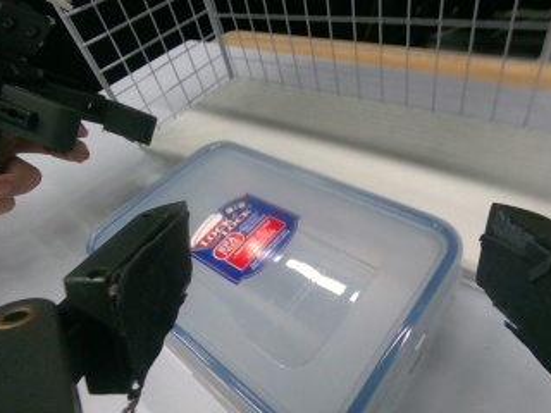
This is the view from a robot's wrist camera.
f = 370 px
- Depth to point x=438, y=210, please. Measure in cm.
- Looks like 25.6 cm.
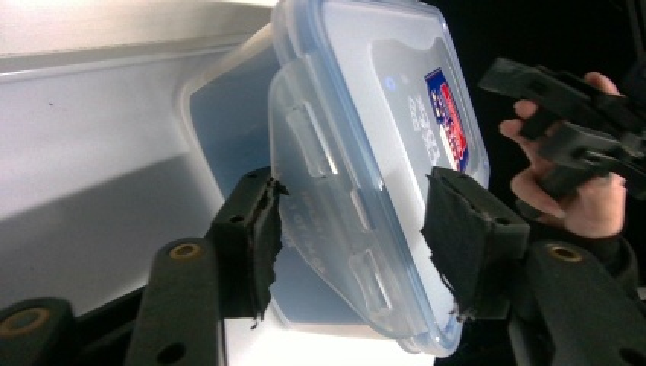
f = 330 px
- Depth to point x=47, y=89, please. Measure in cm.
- Looks like 9.4 cm.
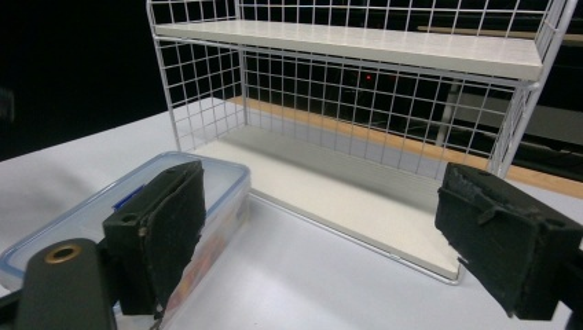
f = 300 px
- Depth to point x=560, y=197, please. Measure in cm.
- Looks like 40.4 cm.
